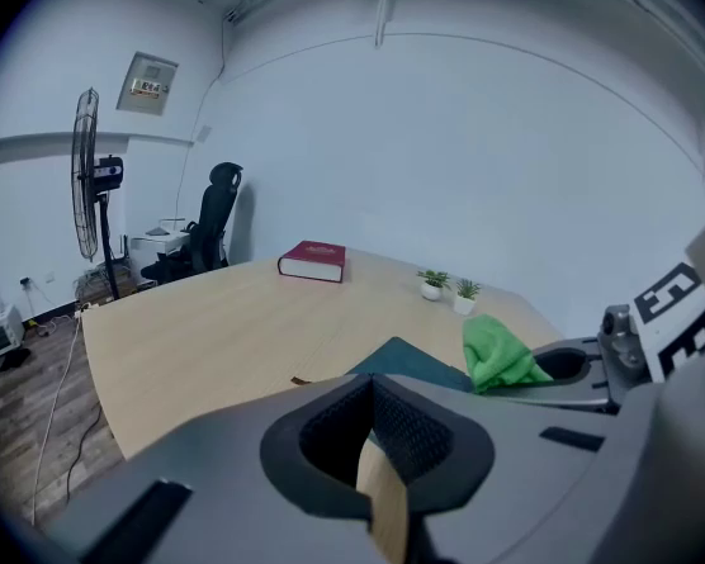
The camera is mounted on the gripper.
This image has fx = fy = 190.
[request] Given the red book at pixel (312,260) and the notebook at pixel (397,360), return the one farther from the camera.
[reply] The red book is the more distant one.
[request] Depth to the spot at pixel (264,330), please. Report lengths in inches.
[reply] I'd say 11.4 in.
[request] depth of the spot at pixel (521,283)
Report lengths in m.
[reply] Around 0.749 m.
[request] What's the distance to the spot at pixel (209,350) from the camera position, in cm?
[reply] The spot at pixel (209,350) sits about 22.4 cm away.
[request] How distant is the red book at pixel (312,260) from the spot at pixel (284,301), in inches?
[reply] Around 6.3 in, point to point.
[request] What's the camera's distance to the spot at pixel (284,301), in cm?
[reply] It's 38.4 cm away.
